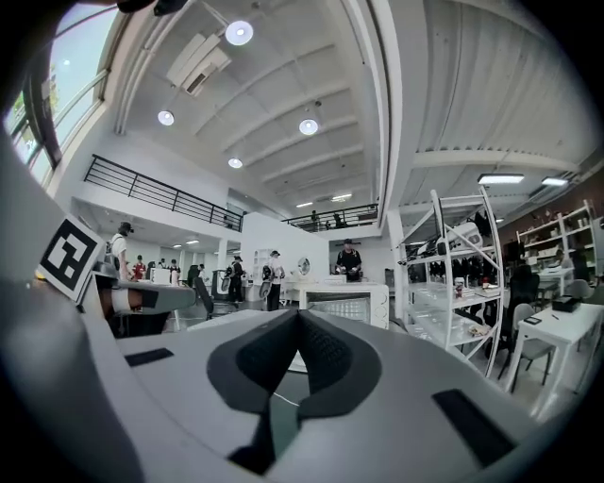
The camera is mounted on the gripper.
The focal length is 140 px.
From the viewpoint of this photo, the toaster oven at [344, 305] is 83 cm away.
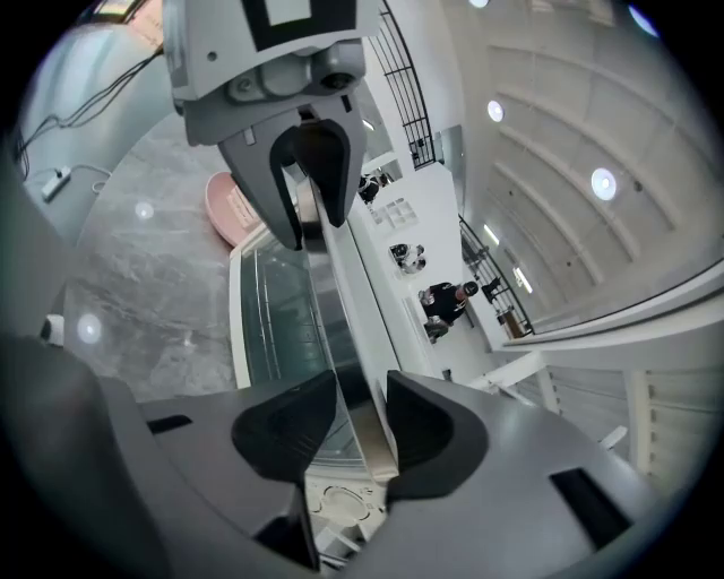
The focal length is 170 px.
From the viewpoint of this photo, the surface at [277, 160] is 9 cm away.
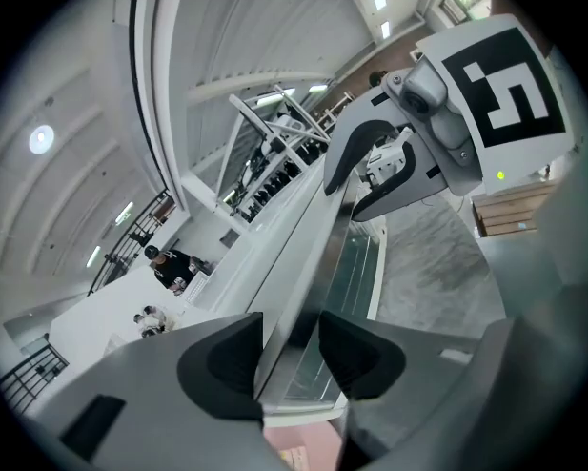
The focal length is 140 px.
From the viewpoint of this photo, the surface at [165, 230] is 360 cm away.
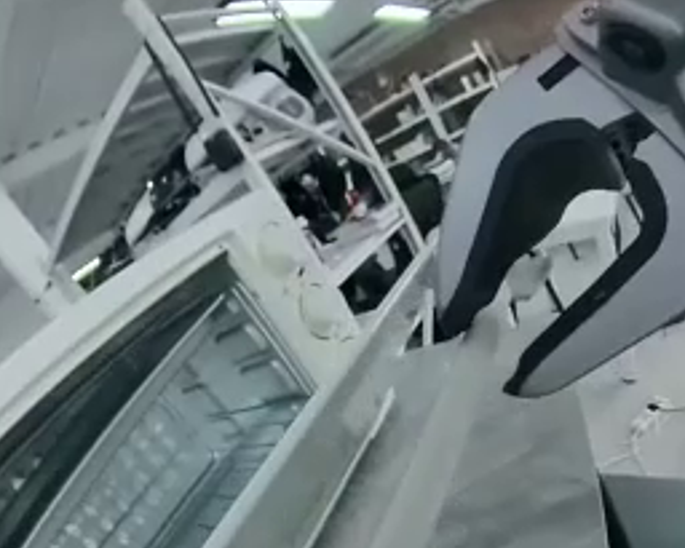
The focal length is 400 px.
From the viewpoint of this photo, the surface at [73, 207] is 174 cm away.
